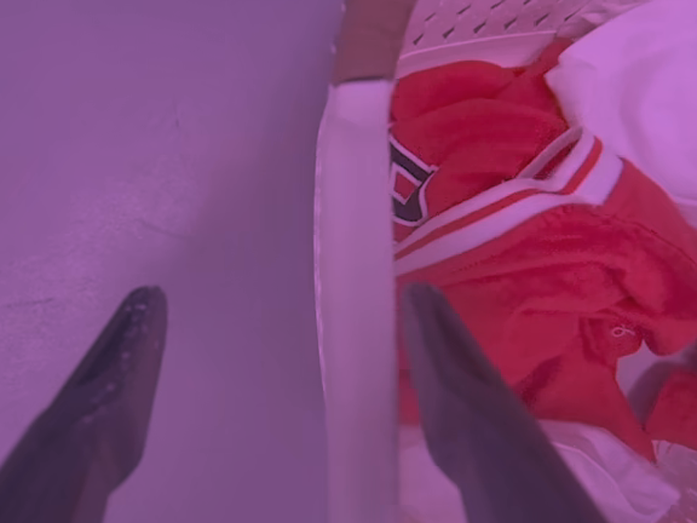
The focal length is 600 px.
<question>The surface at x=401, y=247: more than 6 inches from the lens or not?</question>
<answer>yes</answer>
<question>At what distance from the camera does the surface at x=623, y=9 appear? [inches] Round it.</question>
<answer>9 inches</answer>
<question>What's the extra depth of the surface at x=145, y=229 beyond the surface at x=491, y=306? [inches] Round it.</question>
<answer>2 inches</answer>
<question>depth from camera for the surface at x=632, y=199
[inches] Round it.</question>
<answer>8 inches</answer>
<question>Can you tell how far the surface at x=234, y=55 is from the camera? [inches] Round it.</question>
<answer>10 inches</answer>
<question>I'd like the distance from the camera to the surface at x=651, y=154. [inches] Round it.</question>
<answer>9 inches</answer>
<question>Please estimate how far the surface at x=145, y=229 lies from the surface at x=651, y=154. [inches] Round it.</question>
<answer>8 inches</answer>
